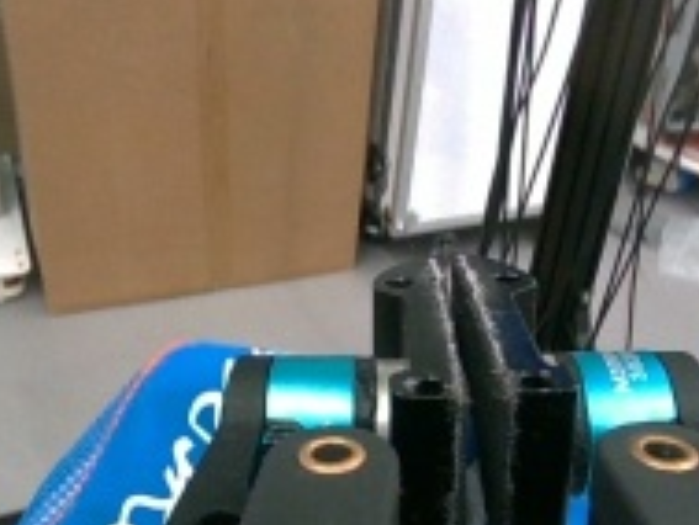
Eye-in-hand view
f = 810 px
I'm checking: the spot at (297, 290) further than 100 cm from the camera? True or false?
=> true
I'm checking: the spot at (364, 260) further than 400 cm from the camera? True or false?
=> false
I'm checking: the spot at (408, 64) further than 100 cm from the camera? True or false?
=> true
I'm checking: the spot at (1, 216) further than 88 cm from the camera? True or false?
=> true
